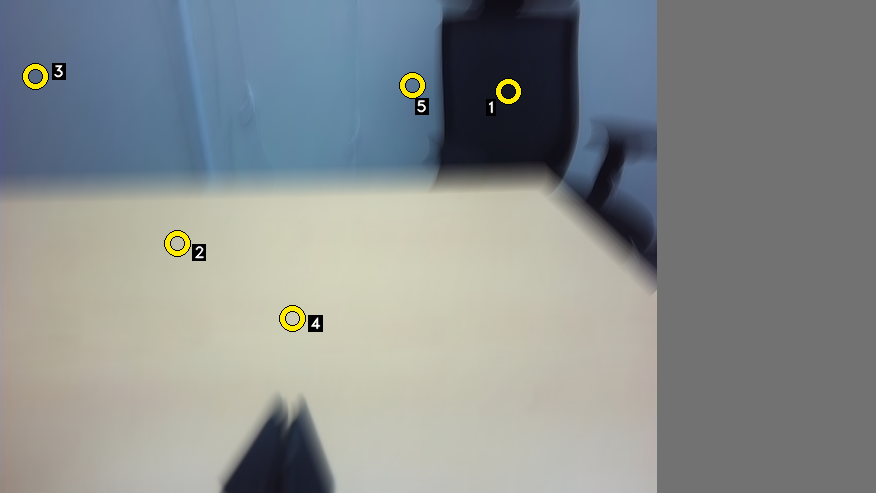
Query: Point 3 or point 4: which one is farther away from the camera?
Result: It's point 3.
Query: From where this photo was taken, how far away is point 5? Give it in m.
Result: Point 5 sits about 1.74 metres away.
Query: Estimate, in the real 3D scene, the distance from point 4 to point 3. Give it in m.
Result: Roughly 1.89 metres in a straight line.
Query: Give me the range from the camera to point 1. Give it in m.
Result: Depth: 1.42 metres.
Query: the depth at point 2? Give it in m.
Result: The depth is 0.55 metres.
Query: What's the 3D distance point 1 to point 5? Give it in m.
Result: The distance is about 0.42 metres.
